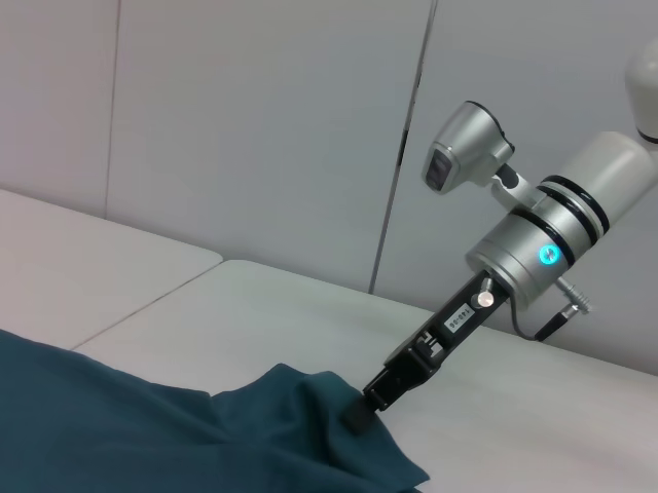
For the spot at 620,446 and the spot at 323,95, which is farther from the camera? Reply in plain English. The spot at 323,95, I'd say.
distance camera the cloth @ 297,401
Reply in plain English. The depth is 500 millimeters.
camera to the spot at 438,23 distance pls
Reply in plain English. Approximately 691 millimeters.
